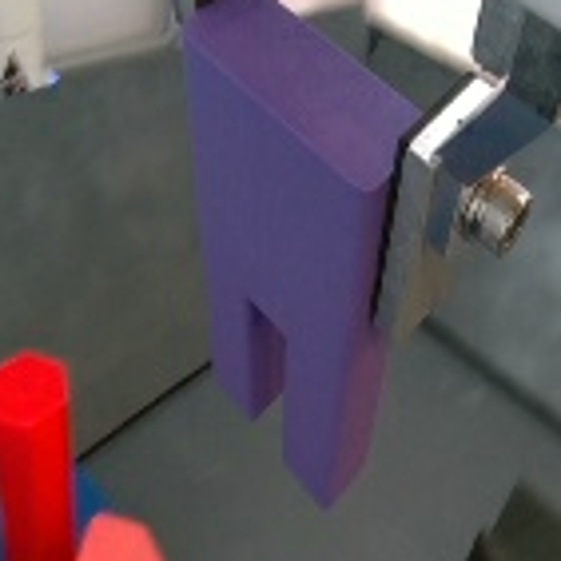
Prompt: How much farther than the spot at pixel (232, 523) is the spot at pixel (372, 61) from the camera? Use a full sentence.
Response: Relative to the spot at pixel (232, 523), the spot at pixel (372, 61) is further back by 300 mm.

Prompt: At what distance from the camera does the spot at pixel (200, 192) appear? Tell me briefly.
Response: The depth of the spot at pixel (200, 192) is 156 mm.

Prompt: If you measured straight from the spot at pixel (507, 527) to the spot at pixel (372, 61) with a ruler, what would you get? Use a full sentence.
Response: The Euclidean distance from the spot at pixel (507, 527) to the spot at pixel (372, 61) measures 444 mm.

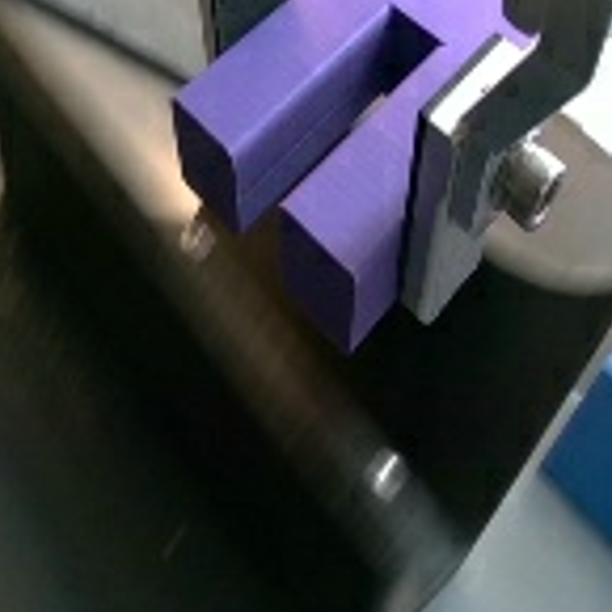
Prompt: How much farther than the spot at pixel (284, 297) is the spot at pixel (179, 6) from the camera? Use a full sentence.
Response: Relative to the spot at pixel (284, 297), the spot at pixel (179, 6) is further back by 199 mm.

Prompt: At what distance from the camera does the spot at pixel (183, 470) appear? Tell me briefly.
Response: The depth of the spot at pixel (183, 470) is 132 mm.

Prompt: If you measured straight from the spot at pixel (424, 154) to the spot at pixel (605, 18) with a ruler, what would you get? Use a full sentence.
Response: The Euclidean distance from the spot at pixel (424, 154) to the spot at pixel (605, 18) measures 31 mm.

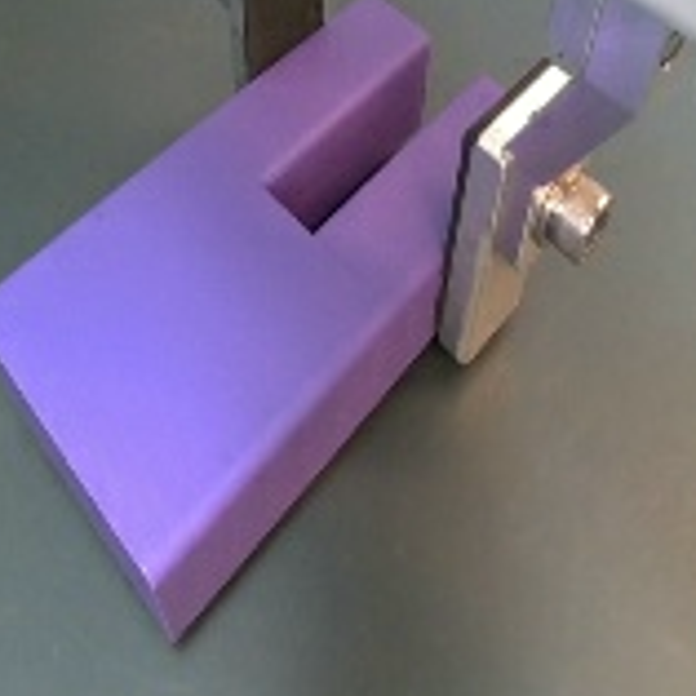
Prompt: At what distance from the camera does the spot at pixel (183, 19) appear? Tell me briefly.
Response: The depth of the spot at pixel (183, 19) is 192 mm.

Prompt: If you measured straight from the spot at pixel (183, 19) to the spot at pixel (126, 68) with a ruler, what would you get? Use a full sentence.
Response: The Euclidean distance from the spot at pixel (183, 19) to the spot at pixel (126, 68) measures 21 mm.

